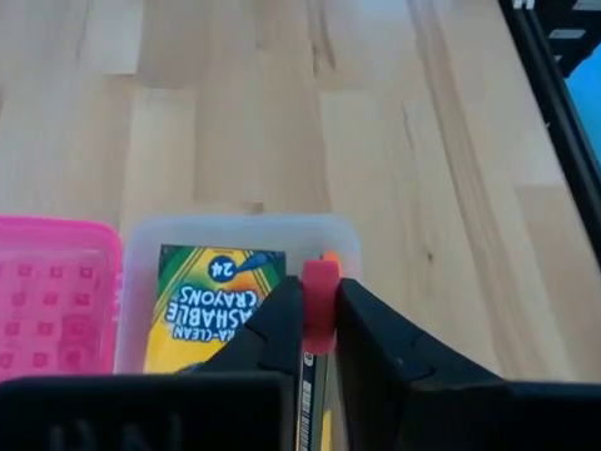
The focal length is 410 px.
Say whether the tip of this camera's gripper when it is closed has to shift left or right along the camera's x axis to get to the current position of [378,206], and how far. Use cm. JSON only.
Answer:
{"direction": "right", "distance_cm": 4.9}

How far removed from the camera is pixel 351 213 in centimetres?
28.5

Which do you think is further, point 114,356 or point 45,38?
point 45,38

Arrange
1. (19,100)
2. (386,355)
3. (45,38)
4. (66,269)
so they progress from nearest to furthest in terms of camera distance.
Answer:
(386,355), (66,269), (19,100), (45,38)

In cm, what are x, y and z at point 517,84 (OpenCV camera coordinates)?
(18.7, -12.1, 35.4)

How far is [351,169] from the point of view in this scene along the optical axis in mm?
300

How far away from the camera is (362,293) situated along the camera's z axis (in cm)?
9.4

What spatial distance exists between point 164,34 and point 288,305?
1.063ft

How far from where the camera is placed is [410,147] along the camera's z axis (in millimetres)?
314

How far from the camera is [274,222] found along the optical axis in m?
0.240

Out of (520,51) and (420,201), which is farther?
(520,51)

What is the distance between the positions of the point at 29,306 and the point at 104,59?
7.87 inches

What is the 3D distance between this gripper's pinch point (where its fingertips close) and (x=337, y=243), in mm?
140

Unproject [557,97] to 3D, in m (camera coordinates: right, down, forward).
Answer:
(0.219, -0.109, 0.351)

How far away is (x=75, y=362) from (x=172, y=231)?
0.092 m

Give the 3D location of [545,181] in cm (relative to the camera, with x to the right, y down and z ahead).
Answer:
(18.7, -3.4, 31.6)

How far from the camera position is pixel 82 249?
245 millimetres

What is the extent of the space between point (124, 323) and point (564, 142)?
1.153ft

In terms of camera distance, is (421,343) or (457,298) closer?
(421,343)

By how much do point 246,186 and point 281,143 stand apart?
0.147 feet

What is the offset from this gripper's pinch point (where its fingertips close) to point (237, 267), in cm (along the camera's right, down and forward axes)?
(-4.2, 0.3, 11.5)

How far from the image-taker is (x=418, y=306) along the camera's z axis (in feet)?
0.865

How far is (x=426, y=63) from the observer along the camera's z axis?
0.352 m

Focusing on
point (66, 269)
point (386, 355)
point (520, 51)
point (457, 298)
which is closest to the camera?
point (386, 355)

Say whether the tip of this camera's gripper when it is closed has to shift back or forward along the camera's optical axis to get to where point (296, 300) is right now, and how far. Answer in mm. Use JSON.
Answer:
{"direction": "back", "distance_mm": 21}

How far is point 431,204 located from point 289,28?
19.6 centimetres

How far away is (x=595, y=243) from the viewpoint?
0.302m
